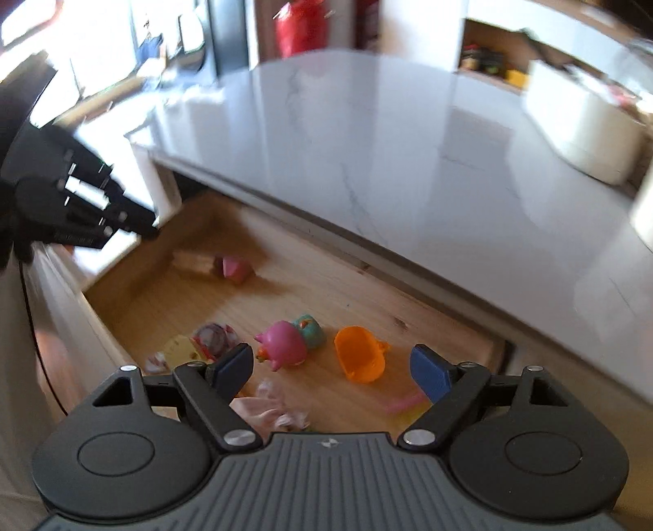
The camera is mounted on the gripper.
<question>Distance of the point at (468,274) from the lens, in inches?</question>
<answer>6.8 inches</answer>
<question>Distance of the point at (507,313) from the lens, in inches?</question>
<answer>6.1 inches</answer>
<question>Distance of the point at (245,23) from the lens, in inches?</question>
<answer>51.4 inches</answer>
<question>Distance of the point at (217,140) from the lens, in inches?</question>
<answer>11.4 inches</answer>
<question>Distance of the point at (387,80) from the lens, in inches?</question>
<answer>17.6 inches</answer>
